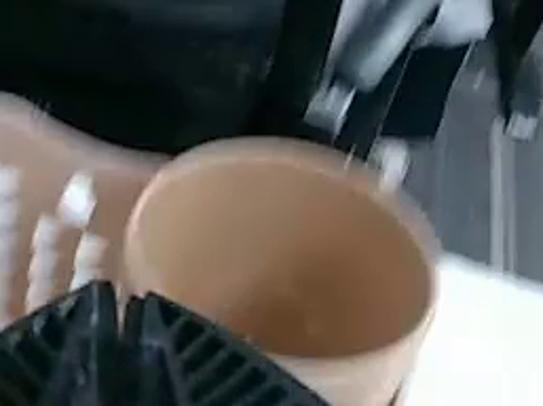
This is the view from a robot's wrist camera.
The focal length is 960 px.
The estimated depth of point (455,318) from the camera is 48 centimetres.
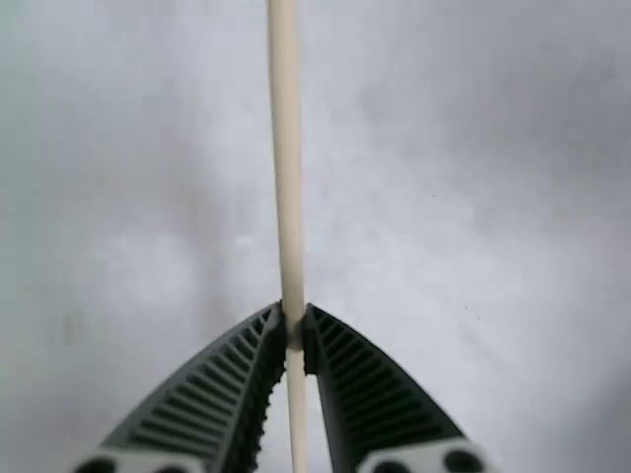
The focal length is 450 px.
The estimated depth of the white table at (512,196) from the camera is 14 centimetres.
